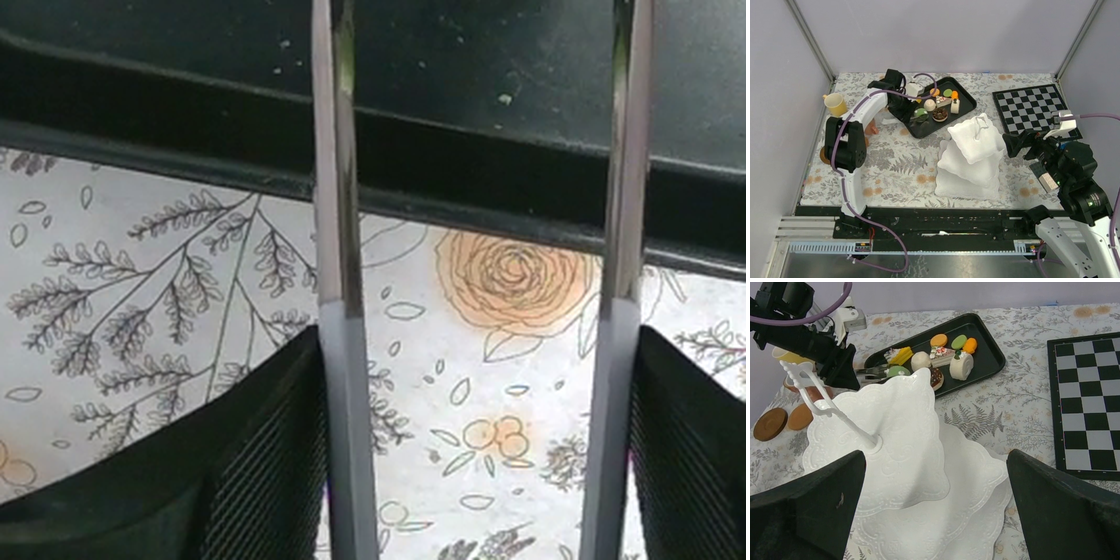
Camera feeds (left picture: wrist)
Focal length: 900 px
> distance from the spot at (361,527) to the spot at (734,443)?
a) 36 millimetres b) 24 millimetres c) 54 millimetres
c)
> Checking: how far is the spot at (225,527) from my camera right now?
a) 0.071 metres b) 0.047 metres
a)
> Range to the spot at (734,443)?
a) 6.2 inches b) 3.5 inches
b)
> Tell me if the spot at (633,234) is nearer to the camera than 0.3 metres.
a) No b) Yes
b)
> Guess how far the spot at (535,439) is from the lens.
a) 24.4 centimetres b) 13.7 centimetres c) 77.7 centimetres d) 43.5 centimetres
a)
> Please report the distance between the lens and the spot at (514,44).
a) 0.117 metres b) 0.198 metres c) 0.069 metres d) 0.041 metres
b)
